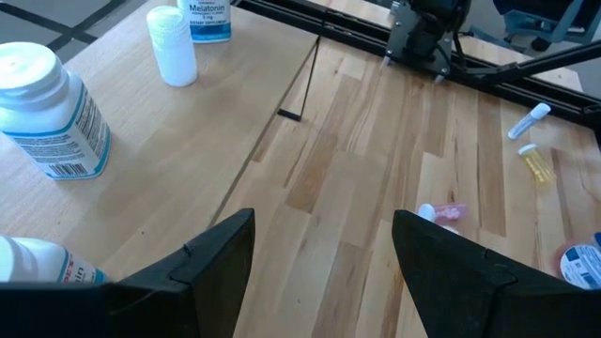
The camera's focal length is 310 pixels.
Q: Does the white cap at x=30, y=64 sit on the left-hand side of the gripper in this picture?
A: Yes.
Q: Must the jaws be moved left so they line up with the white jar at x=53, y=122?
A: Yes.
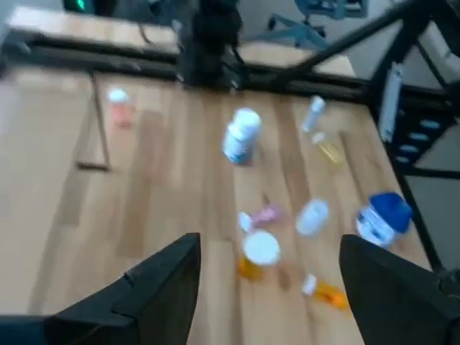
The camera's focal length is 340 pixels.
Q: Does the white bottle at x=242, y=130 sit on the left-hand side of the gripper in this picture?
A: Yes.
